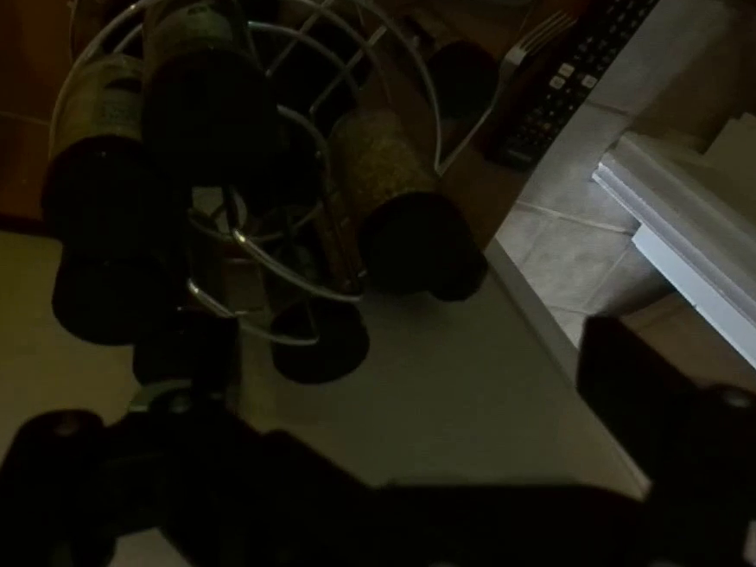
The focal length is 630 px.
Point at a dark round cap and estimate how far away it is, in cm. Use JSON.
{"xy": [207, 114], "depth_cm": 20.4}
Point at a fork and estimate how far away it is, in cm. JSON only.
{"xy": [556, 23], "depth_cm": 44.5}
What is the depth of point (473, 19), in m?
0.443
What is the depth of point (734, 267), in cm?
129.5
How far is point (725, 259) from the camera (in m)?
1.319
